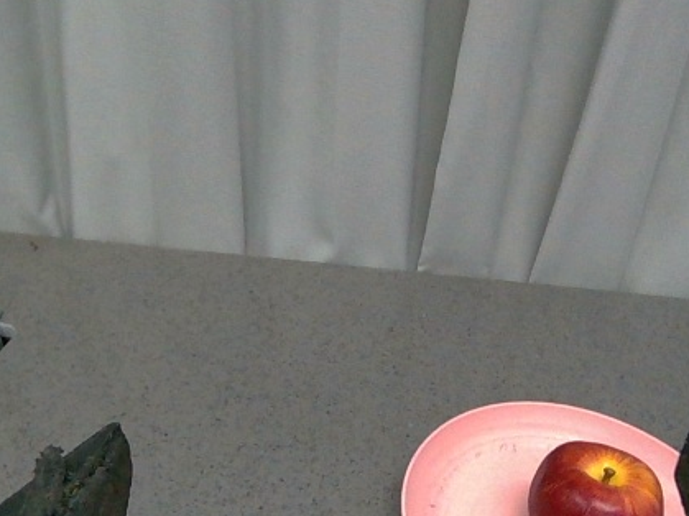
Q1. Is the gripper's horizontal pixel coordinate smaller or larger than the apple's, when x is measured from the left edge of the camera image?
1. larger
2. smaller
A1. 2.

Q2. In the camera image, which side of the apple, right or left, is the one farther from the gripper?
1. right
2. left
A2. 1.

